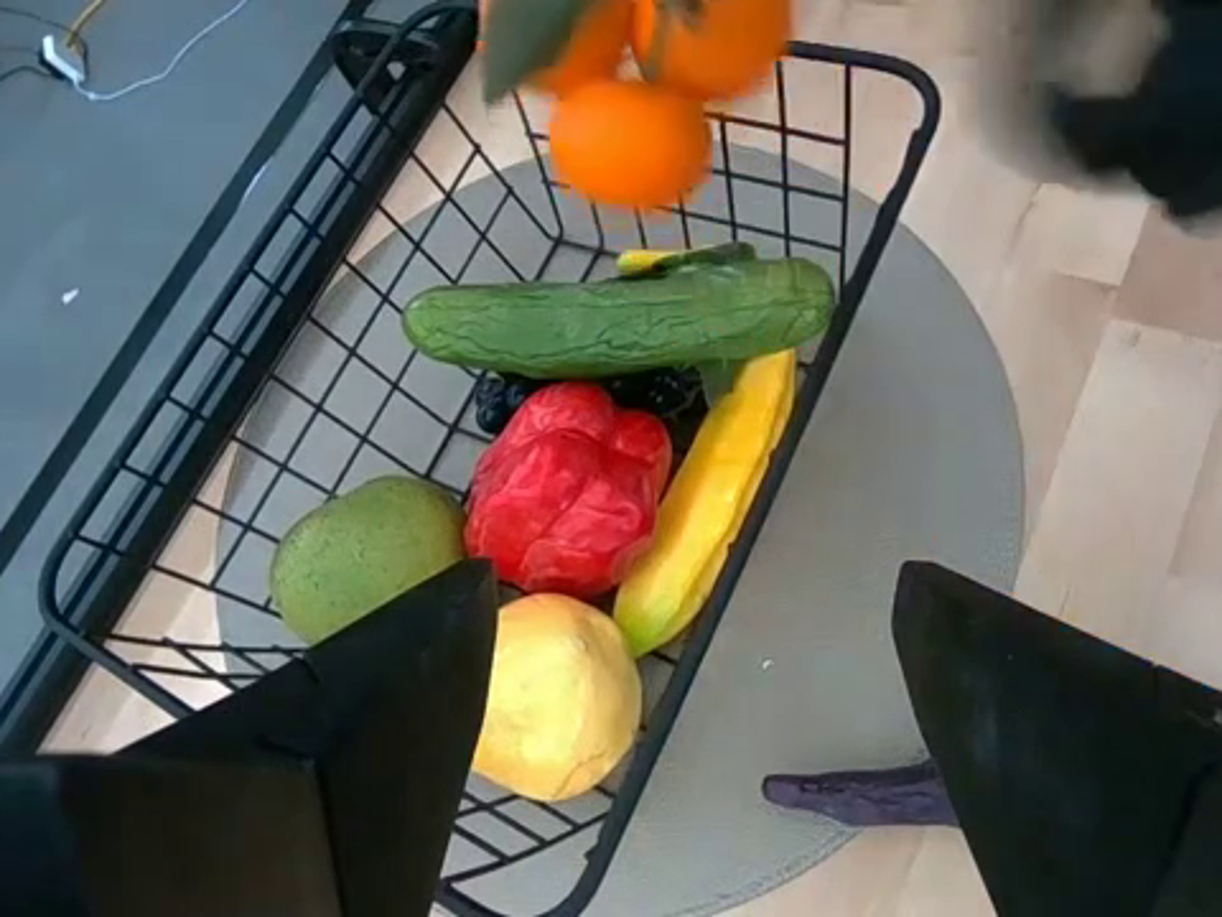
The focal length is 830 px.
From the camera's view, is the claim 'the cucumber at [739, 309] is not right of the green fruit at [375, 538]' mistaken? yes
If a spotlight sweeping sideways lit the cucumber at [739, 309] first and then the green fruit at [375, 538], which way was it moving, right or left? left
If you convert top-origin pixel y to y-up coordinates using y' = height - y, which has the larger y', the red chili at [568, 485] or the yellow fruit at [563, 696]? the red chili
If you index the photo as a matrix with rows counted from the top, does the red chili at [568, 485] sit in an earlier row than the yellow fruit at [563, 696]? yes
